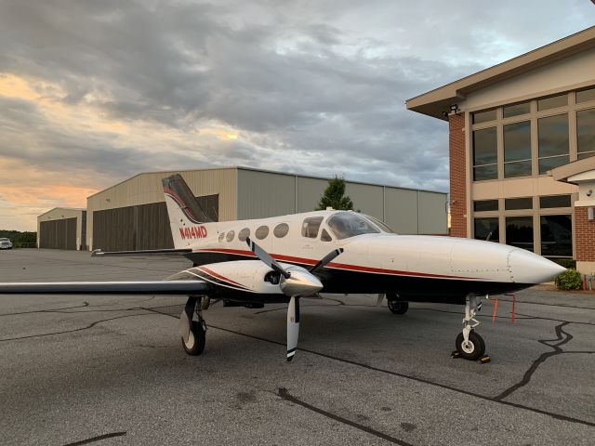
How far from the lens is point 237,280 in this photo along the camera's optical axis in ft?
21.8

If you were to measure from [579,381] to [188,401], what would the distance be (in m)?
5.34

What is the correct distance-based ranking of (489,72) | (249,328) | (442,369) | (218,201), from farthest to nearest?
(218,201) > (489,72) > (249,328) > (442,369)

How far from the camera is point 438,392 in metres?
5.18

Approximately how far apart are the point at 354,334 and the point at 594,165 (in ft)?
41.7

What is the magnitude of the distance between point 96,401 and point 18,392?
124 centimetres

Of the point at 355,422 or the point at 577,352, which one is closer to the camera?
the point at 355,422

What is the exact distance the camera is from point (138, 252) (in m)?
13.4

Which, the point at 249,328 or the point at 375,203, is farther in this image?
the point at 375,203

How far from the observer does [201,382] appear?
5676 millimetres

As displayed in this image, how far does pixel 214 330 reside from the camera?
9.03 metres

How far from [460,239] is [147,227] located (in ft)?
153

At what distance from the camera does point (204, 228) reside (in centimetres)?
1385

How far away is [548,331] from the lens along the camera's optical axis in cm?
866

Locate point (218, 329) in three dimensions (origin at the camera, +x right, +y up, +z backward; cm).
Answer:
(-180, -244, -912)

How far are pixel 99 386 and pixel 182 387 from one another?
1148 mm

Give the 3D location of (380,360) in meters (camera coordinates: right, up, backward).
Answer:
(1.39, -2.28, -6.63)

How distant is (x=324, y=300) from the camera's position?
1343cm

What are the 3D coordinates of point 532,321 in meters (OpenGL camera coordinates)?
(5.71, -2.41, -9.67)

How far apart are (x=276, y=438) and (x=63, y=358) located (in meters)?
4.76

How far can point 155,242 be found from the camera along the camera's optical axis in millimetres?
46344

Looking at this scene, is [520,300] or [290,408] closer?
[290,408]

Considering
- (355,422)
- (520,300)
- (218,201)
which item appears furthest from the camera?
(218,201)
